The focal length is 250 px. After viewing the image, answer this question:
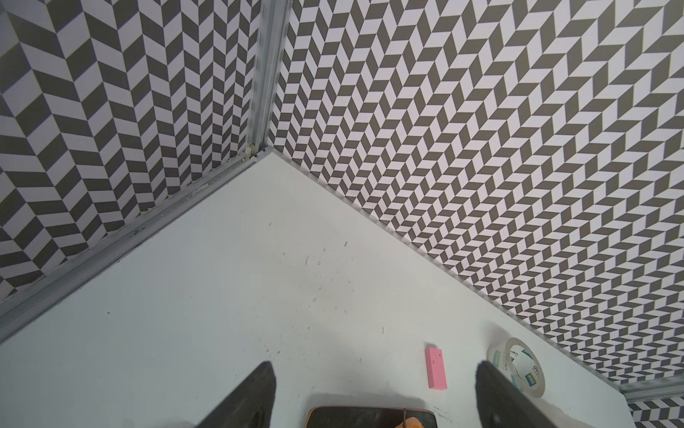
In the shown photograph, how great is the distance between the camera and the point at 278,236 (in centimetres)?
45.9

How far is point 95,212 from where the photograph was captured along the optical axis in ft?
1.148

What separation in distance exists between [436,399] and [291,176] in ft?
1.590

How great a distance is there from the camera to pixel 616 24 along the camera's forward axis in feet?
0.936

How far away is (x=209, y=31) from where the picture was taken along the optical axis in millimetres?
353

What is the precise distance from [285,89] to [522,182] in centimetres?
47.4

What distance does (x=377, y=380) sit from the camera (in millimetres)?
366

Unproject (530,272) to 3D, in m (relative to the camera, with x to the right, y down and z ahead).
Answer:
(0.426, 0.123, 0.502)

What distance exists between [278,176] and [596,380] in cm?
97.2

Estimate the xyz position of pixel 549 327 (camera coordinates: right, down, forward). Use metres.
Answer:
(0.533, 0.272, 0.555)

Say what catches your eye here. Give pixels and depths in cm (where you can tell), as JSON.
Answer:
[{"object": "grey tape roll", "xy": [520, 366]}, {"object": "pink eraser block", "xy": [436, 368], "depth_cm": 39.9}]

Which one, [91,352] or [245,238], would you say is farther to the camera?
[245,238]

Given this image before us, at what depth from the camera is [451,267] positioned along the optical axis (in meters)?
0.573

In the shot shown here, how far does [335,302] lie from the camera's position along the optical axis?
1.383 ft

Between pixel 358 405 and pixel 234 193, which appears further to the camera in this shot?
pixel 234 193

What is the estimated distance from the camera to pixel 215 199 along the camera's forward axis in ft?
1.498

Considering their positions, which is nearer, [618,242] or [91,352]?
[91,352]

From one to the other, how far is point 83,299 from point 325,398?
0.311 m
